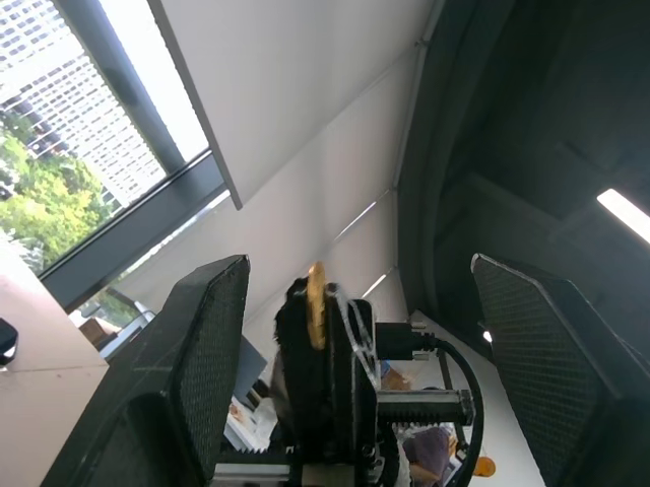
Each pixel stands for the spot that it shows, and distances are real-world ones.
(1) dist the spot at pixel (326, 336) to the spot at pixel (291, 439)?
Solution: 0.044 metres.
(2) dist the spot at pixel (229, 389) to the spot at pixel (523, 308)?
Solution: 0.063 metres.
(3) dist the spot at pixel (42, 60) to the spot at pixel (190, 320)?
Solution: 1.710 metres.
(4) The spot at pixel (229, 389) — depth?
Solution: 0.086 metres.
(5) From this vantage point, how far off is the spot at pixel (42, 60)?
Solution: 1.347 metres.
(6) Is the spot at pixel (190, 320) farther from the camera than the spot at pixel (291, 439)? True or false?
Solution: False.
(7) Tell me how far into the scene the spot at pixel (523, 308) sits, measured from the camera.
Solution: 0.079 metres.
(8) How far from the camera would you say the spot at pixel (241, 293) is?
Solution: 0.099 metres.
